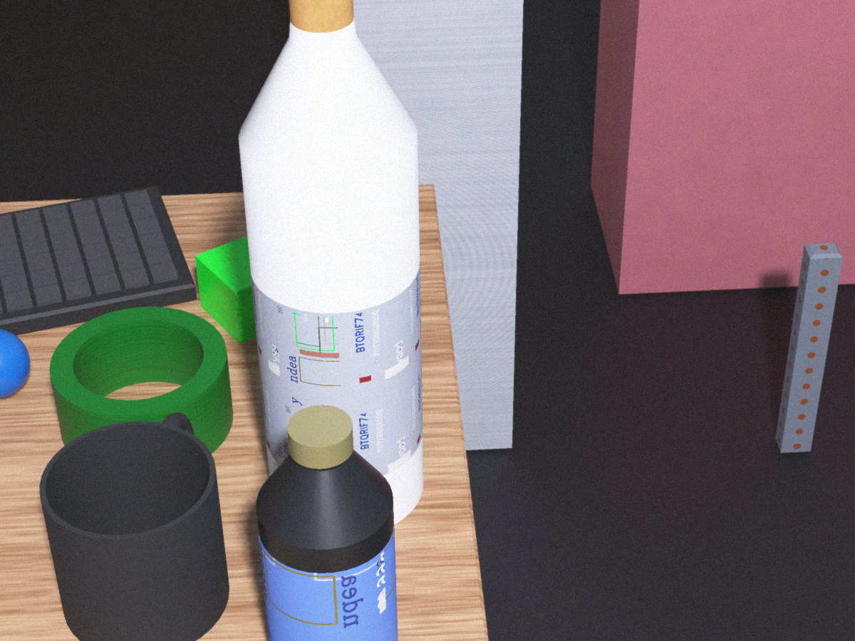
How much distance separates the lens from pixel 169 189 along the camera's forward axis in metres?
2.882

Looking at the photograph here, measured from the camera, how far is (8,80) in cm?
319.6

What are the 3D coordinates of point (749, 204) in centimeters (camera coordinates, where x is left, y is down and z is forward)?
(-48.4, -17.4, 253.3)

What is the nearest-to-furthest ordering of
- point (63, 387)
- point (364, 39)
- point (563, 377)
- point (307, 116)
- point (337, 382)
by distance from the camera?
point (307, 116) → point (337, 382) → point (63, 387) → point (364, 39) → point (563, 377)

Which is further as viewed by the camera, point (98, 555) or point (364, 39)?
point (364, 39)

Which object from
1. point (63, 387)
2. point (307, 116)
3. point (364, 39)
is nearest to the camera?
point (307, 116)

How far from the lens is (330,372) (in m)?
0.865

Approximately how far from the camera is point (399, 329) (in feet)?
2.847

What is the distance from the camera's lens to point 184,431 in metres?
0.879

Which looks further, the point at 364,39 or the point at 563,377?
the point at 563,377

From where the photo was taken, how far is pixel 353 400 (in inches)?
34.55

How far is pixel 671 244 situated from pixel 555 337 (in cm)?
22.9

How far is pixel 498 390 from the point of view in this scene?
2.270 meters

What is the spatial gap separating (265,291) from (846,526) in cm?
151.9

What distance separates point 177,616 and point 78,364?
0.204 meters

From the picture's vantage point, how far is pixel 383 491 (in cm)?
79.8

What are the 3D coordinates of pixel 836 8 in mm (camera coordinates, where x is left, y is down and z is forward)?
(-568, -433, 2345)

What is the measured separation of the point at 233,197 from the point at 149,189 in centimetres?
6.0

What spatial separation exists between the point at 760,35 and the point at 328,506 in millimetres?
1737

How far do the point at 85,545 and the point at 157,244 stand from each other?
0.355 m

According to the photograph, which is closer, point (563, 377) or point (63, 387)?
point (63, 387)

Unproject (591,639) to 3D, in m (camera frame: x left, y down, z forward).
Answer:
(-0.200, 0.389, 2.055)

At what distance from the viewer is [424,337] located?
108.0cm
